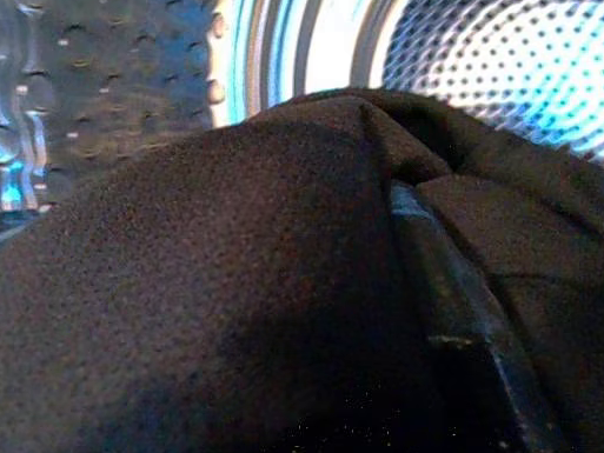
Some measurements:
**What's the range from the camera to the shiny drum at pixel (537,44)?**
423mm

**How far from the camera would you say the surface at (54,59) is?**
274mm

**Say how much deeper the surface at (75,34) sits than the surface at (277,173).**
215mm

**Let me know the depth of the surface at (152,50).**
356mm

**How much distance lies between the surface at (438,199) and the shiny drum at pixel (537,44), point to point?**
406mm

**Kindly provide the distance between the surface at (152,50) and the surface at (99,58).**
60mm

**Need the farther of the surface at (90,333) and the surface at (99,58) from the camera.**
the surface at (99,58)

